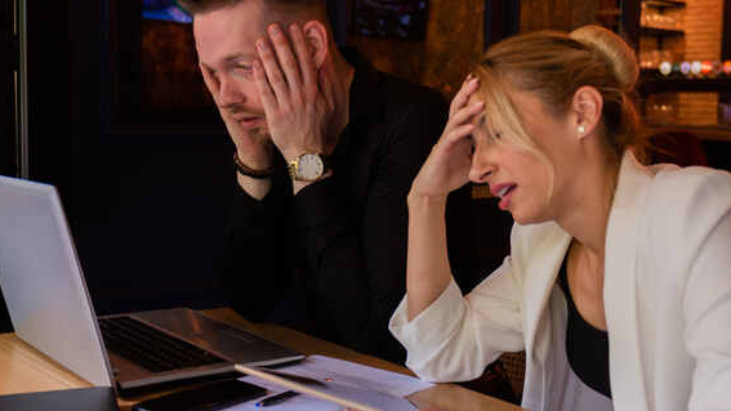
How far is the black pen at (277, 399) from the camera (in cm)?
127.4
